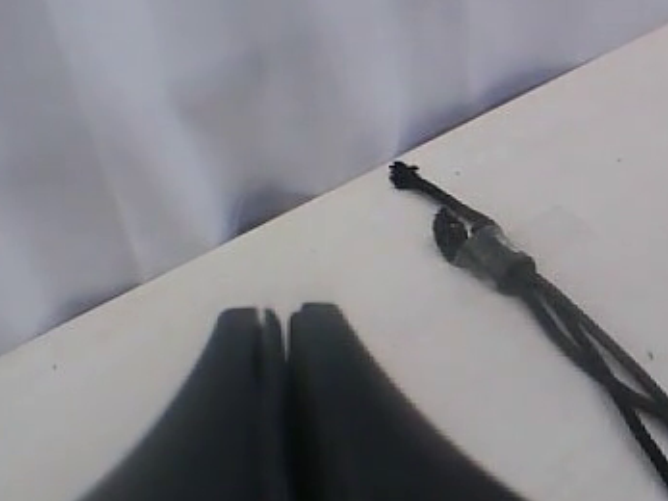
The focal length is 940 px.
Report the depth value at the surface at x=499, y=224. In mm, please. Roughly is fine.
580
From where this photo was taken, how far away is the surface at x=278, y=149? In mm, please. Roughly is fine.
596
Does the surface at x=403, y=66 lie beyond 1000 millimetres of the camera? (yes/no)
no
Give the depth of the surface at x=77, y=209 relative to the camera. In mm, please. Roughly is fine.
540
